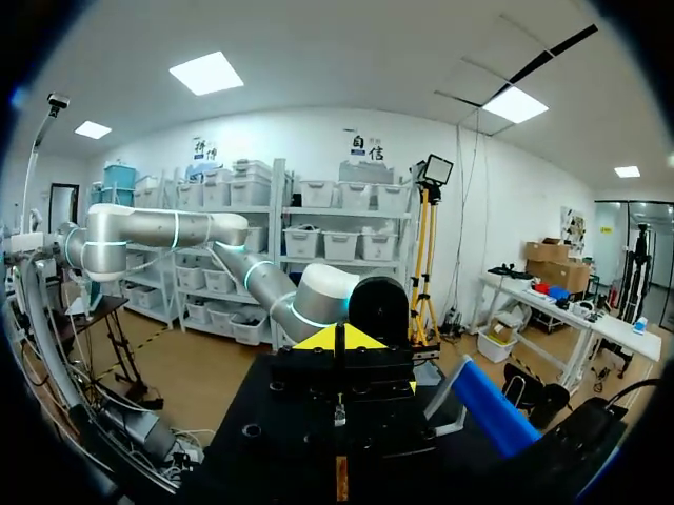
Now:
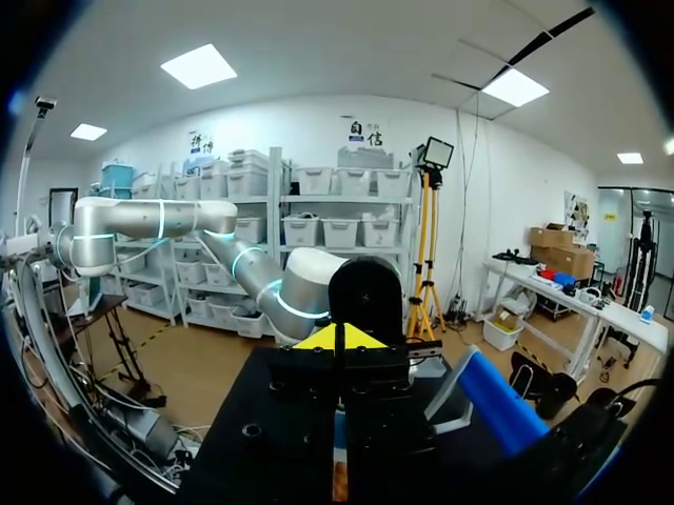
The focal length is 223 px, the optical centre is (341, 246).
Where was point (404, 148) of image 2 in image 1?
[405, 164]
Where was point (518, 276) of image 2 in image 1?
[513, 290]
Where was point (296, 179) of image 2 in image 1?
[298, 191]
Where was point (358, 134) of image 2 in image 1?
[360, 148]
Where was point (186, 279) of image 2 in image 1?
[186, 284]
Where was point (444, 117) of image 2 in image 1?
[445, 133]
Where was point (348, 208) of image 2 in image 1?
[348, 222]
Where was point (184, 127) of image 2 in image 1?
[188, 133]
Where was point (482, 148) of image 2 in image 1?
[481, 164]
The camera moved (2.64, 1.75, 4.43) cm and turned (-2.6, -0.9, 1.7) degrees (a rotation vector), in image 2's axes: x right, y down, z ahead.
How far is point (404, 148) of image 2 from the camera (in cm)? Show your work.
Same point in image 1: (405, 164)
Lens distortion: too large to triangulate
Estimated depth ≈ 221.7 cm
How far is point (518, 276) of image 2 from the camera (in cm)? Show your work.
Same point in image 1: (513, 290)
Lens distortion: too large to triangulate
Estimated depth ≈ 159.5 cm
